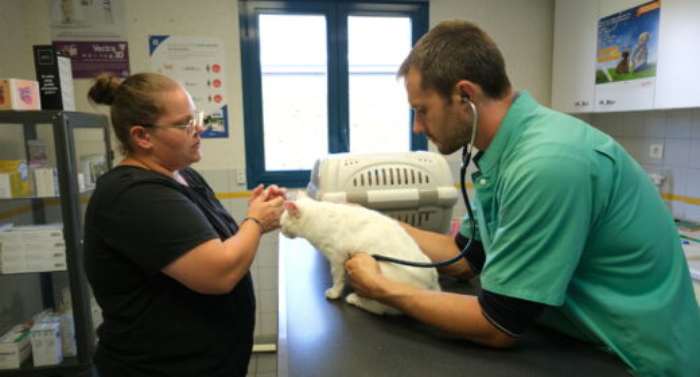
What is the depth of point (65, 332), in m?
2.307
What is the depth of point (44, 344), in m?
2.217
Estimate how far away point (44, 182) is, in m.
2.180
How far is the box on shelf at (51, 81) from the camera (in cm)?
213.5
